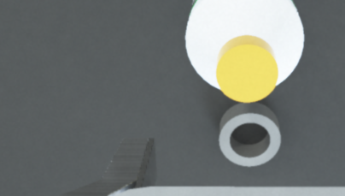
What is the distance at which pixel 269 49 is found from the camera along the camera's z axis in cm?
24.1

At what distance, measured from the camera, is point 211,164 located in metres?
0.44

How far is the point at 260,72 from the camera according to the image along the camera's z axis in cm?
24.1

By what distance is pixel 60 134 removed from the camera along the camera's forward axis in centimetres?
43.9

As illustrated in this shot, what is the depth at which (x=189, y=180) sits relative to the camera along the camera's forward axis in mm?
448

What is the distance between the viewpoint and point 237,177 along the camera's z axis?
44.2 cm
